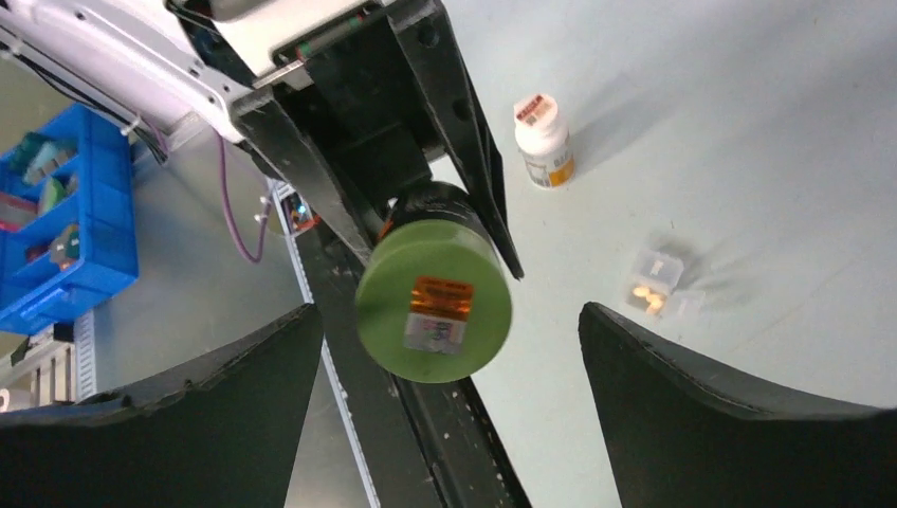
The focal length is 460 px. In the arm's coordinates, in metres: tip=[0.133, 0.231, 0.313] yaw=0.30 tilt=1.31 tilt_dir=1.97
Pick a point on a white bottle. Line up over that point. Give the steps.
White bottle: pixel (543, 131)
Spot straight below the gripper: (450, 308)
Gap right in the image ~ 0.015 m
Gap up in the image ~ 0.218 m
Image right, in the arm's axes = (cos(yaw), sin(yaw)) = (cos(0.30), sin(0.30)) = (0.955, 0.296)
Image up, in the arm's axes = (-sin(yaw), cos(yaw)) = (-0.296, 0.955)
Move = gap right * image right + gap up * image up = 0.015 * (0.955, 0.296) + 0.218 * (-0.296, 0.955) = (-0.050, 0.213) m
Goal = tip + move = (0.133, 0.231) + (-0.050, 0.213) = (0.083, 0.444) m
Length of the move = sqrt((-0.050)**2 + 0.213**2) = 0.219 m
Lined up before moving (within 0.02 m)? 0.219 >= 0.02, so no
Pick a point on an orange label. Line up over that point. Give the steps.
Orange label: pixel (440, 296)
Spot straight below the gripper: (450, 308)
Gap right in the image ~ 0.001 m
Gap up in the image ~ 0.001 m
Image right, in the arm's axes = (cos(yaw), sin(yaw)) = (cos(0.30), sin(0.30)) = (0.955, 0.296)
Image up, in the arm's axes = (-sin(yaw), cos(yaw)) = (-0.296, 0.955)
Move = gap right * image right + gap up * image up = 0.001 * (0.955, 0.296) + 0.001 * (-0.296, 0.955) = (0.001, 0.001) m
Goal = tip + move = (0.133, 0.231) + (0.001, 0.001) = (0.134, 0.232) m
Length of the move = sqrt(0.001**2 + 0.001**2) = 0.001 m
Lined up before moving (within 0.02 m)? 0.001 < 0.02, so yes
